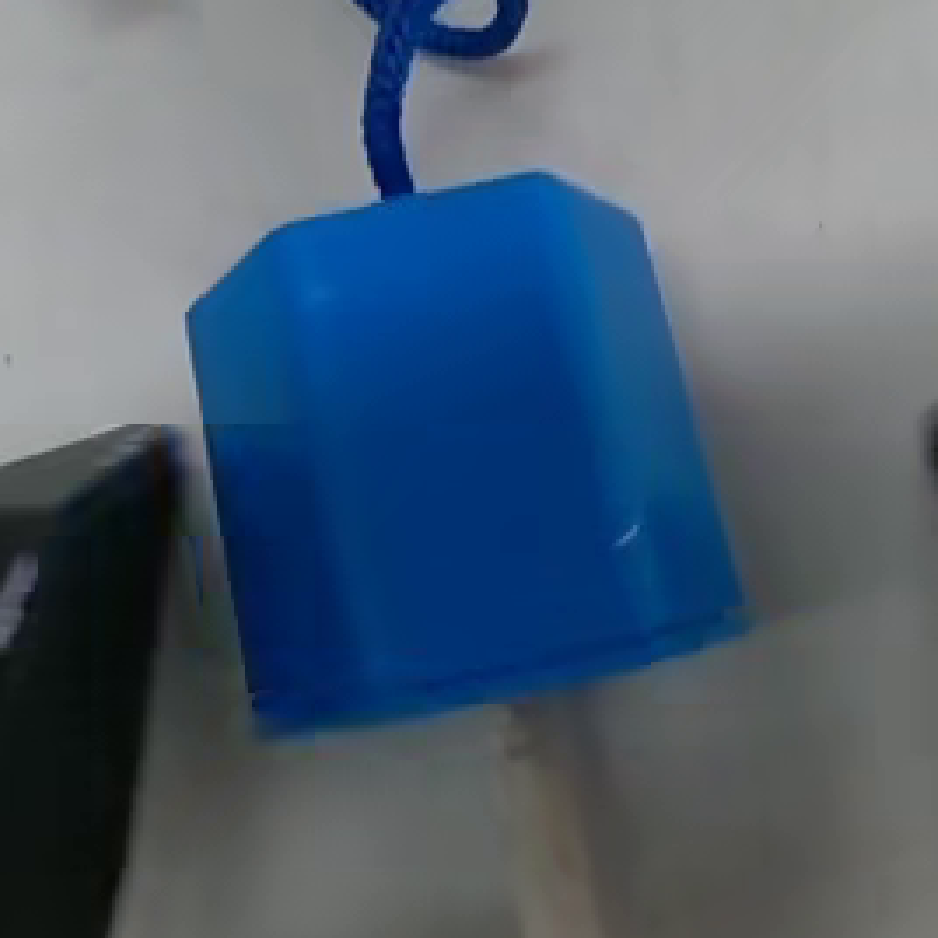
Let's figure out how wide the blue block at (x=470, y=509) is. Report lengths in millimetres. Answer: 32
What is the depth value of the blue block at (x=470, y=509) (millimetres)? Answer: 79
